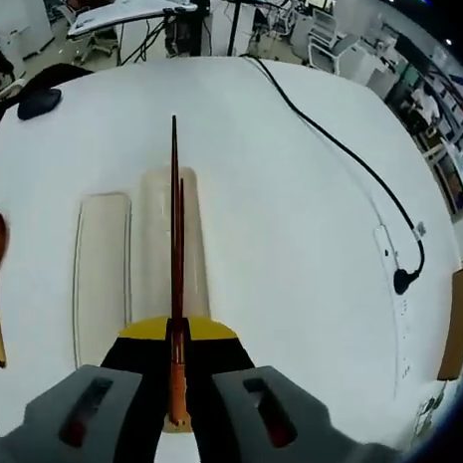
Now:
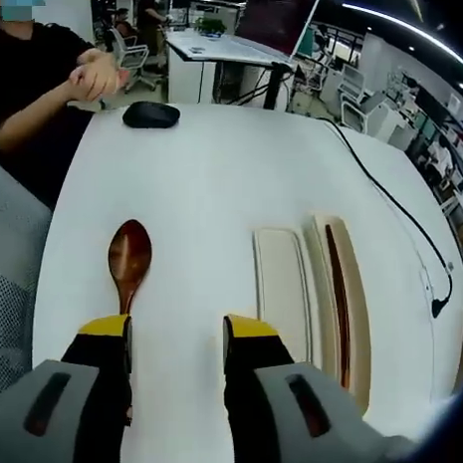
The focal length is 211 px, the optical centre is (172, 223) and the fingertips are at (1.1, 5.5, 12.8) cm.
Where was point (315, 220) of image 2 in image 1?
[145, 178]
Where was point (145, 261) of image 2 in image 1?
[2, 241]
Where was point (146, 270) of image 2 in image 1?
[4, 248]
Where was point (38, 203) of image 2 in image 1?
out of view
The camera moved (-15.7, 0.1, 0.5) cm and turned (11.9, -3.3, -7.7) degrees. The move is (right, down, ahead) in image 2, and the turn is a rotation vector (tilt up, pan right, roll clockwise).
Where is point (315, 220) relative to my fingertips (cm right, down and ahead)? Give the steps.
Match in image 1: (145, 178)
Lens distortion: too large to triangulate
Estimated depth ≈ 19.7 cm
Right of the camera ≈ 15.9 cm
Down from the camera ≈ -0.4 cm
From the fingertips = (right, down, depth) - fingertips = (15.9, -0.4, 19.7) - (1.1, 5.5, 12.8) = (14.8, -5.9, 6.9) cm
If I closed now, would that point be between the fingertips? no
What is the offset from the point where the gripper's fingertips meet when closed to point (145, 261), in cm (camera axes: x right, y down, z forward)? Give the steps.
Match in image 1: (2, 241)
Lens distortion: too large to triangulate
Estimated depth ≈ 17.8 cm
Right of the camera = (x - centre x) * depth / focal length = (145 - 172) * 17.8 / 211 = -2.3 cm
Down from the camera = (y - centre y) * depth / focal length = (261 - 223) * 17.8 / 211 = 3.2 cm
From the fingertips = (right, down, depth) - fingertips = (-2.3, 3.2, 17.8) - (1.1, 5.5, 12.8) = (-3.4, -2.3, 5.0) cm
If I closed now, would that point be between the fingertips? no
